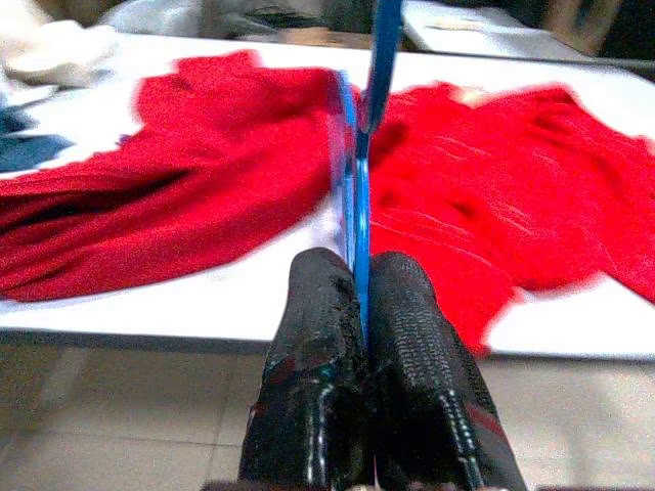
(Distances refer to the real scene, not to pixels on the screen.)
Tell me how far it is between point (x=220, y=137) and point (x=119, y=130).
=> 7 inches.
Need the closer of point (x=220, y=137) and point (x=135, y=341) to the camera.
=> Point (x=135, y=341).
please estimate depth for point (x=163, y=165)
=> 11 inches.
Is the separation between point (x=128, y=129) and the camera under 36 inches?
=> Yes.
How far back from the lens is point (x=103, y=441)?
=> 35 inches.
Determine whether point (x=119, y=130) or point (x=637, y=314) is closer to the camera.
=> Point (x=637, y=314).
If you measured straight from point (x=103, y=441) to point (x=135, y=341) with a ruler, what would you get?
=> 33 inches.
